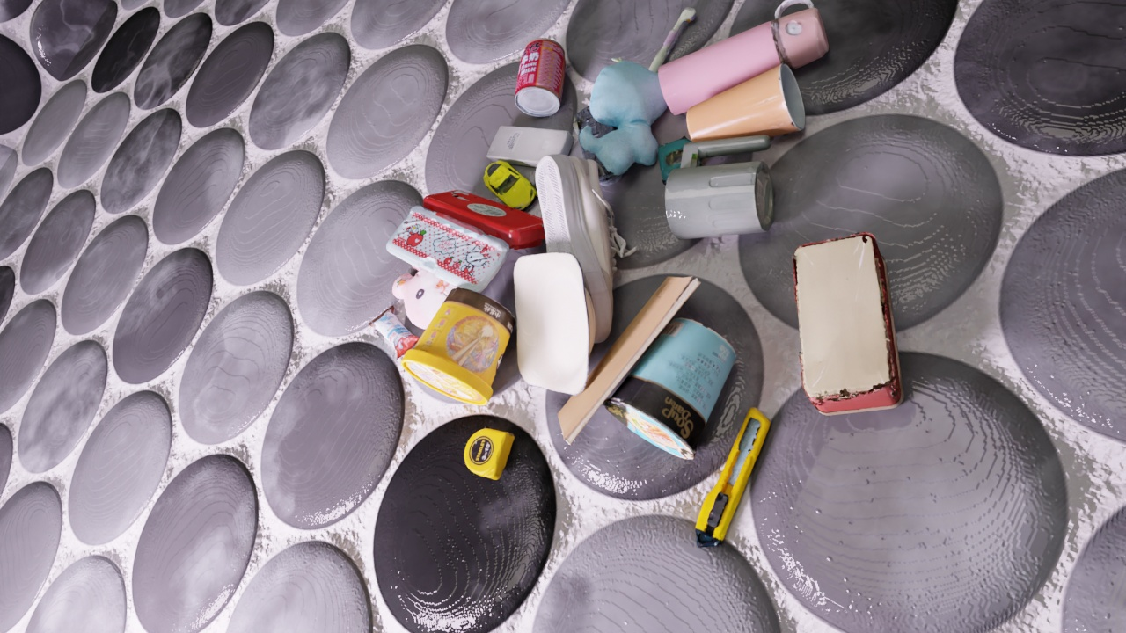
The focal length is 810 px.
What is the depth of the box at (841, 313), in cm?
78.9
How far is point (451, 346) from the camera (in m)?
0.95
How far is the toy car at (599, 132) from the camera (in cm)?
107.6
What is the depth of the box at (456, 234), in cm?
108.6
